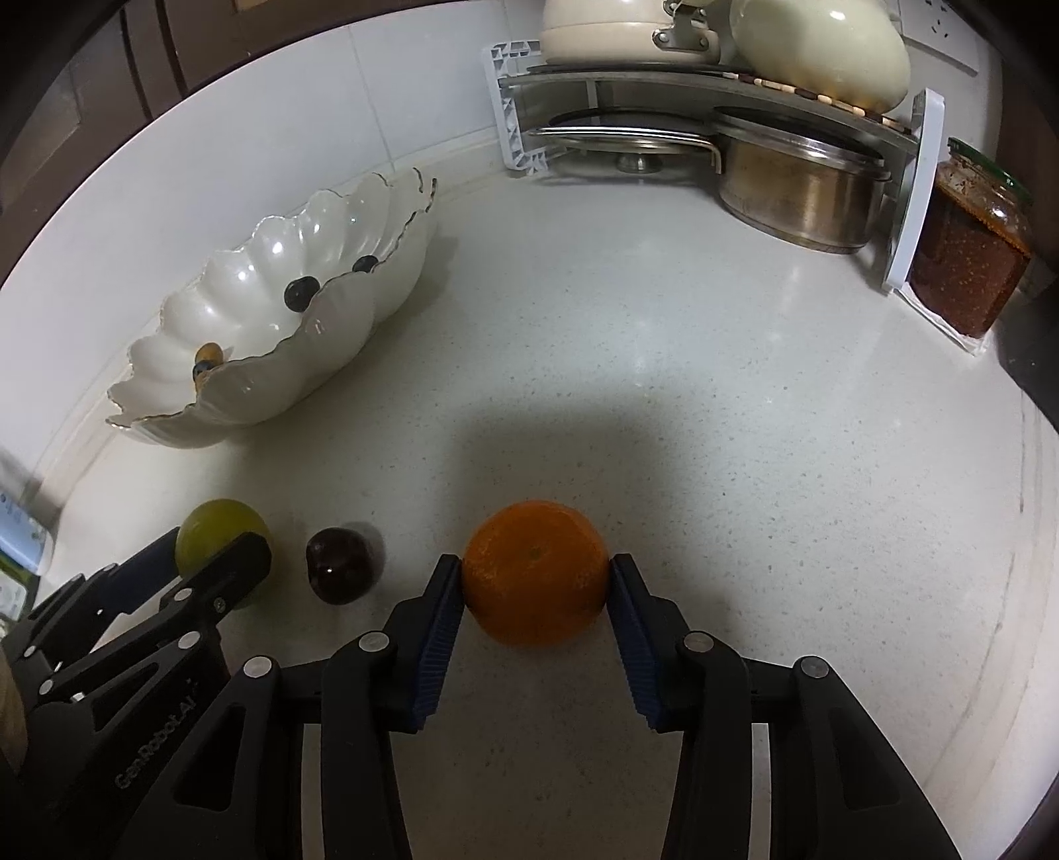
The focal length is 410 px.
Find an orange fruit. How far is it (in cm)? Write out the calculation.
Location: (535, 562)
Edge pixels: (462, 573), (608, 573)
Apparent span = 608 - 462 = 146 px
Physical span ~ 4.1 cm
Depth = focal length * physical span / apparent span = 410 * 4.1 / 146 = 11.5 cm
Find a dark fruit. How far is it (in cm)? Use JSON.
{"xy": [339, 559], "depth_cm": 13.0}
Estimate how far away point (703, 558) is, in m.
0.133
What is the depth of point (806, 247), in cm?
24.5
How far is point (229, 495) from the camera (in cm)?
18.5
